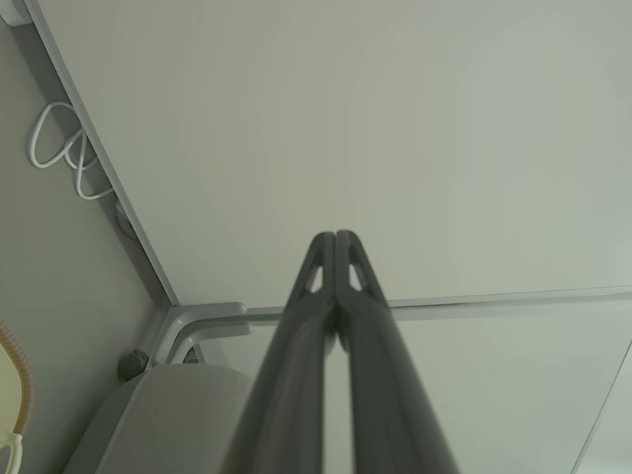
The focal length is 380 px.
estimated depth of point (x=351, y=174) (m): 0.71
point (x=528, y=88) distance from lens (m): 0.59
further back: point (x=50, y=344) or point (x=442, y=370): point (x=442, y=370)
